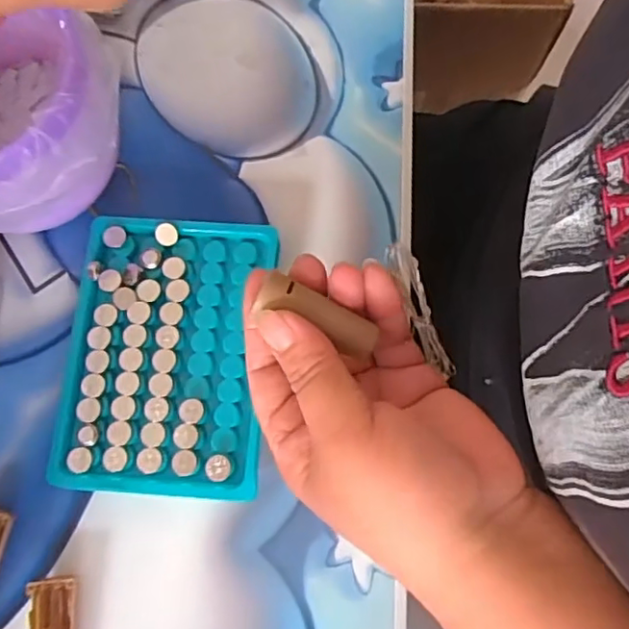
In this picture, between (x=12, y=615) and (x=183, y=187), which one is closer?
(x=12, y=615)

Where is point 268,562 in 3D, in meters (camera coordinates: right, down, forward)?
(-0.021, 0.116, 0.277)

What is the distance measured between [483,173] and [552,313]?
0.15 metres

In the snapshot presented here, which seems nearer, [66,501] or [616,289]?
[616,289]

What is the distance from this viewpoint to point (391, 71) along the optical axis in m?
0.34

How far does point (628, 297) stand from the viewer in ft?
0.60

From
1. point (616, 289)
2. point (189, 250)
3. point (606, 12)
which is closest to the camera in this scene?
point (616, 289)

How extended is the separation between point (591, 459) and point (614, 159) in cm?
9.9

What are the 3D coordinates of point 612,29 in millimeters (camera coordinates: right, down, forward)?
(106, -102, 211)

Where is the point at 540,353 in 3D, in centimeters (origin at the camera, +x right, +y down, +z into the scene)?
(8.4, 1.5, 22.2)

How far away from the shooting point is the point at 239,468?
27.3 centimetres

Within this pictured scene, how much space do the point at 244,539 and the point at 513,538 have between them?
0.13 m

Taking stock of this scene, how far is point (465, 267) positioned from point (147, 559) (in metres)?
0.22

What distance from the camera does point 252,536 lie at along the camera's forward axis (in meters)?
0.28

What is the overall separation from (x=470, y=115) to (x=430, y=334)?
198mm

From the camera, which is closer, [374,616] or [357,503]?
[357,503]

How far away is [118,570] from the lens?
27.7 cm

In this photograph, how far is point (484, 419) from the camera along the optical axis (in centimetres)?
23.1

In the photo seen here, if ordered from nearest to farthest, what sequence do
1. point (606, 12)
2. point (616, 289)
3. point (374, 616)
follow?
1. point (616, 289)
2. point (606, 12)
3. point (374, 616)

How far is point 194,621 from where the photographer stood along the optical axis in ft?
0.89

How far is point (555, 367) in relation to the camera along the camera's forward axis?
0.21 m

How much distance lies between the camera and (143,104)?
13.54 inches

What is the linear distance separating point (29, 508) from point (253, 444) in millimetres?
113
